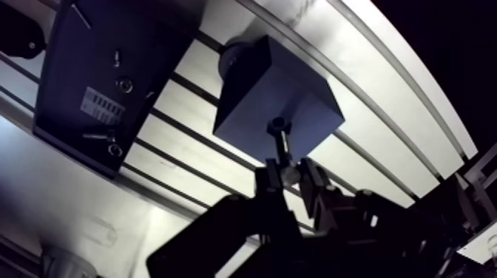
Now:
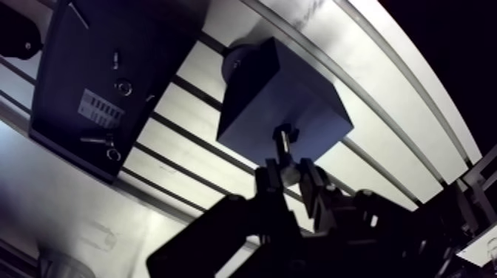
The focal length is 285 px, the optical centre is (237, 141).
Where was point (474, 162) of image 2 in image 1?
[470, 157]
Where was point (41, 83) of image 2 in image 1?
[44, 82]
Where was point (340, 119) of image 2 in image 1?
[332, 112]
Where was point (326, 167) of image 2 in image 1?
[322, 161]
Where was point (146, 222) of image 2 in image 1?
[148, 217]
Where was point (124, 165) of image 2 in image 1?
[125, 161]
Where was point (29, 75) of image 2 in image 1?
[32, 73]
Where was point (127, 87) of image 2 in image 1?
[128, 84]
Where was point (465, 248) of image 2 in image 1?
[466, 245]
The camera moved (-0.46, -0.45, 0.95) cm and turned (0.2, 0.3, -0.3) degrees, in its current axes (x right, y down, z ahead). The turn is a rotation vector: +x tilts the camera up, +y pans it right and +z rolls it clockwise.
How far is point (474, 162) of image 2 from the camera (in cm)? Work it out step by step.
Same point in image 1: (470, 157)
Lens distortion: too large to triangulate
Estimated depth: about 30.4 cm
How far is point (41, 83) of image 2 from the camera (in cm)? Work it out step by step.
Same point in image 1: (44, 82)
Lens distortion: too large to triangulate
Estimated depth: about 24.5 cm
